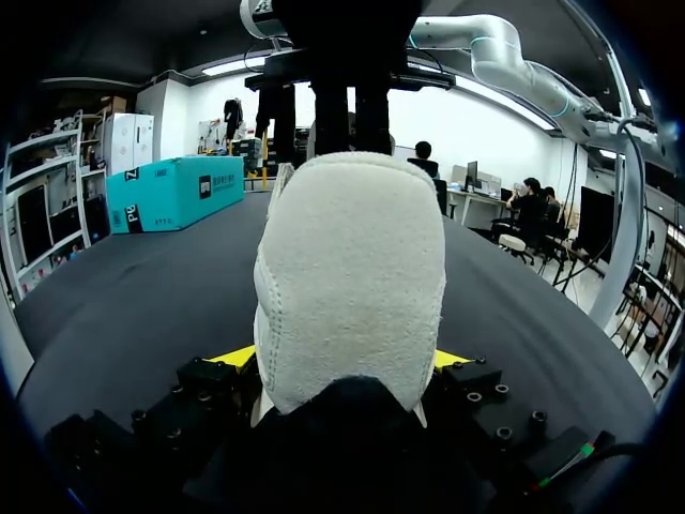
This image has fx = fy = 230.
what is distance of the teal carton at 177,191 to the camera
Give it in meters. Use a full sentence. The teal carton at 177,191 has a depth from the camera of 0.357 m.
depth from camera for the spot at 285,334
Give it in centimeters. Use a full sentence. The spot at 285,334 appears at a camera distance of 6.1 cm.
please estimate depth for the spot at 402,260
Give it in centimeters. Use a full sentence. The camera is separated from the spot at 402,260 by 6.1 cm.
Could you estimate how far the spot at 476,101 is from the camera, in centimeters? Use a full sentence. Measured from the camera, the spot at 476,101 is 251.8 cm away.
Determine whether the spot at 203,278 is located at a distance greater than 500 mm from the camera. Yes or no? No.
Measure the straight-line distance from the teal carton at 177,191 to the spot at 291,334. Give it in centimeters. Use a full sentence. The vector from the teal carton at 177,191 to the spot at 291,334 has a length of 46.7 cm.
